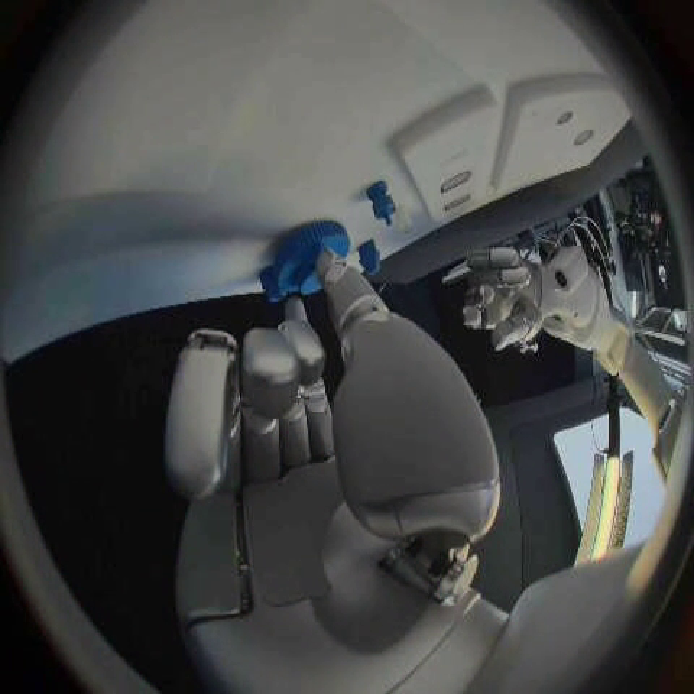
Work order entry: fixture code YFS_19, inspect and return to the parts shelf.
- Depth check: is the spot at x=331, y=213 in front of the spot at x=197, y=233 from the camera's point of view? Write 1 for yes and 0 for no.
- 0
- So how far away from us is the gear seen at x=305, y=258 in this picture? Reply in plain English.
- The camera depth at the gear seen at x=305, y=258 is 125 millimeters.
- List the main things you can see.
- Two robot hands, blue parts, a pale surface, cables
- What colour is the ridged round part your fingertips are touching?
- The ridged round part is blue.
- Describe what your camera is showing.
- A grey robot hand reaches its fingertips to a ridged part by a pale surface, while a second robot hand is visible to the right.
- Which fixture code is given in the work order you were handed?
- YFS_19
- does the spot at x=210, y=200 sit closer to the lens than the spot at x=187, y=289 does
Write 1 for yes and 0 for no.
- 1
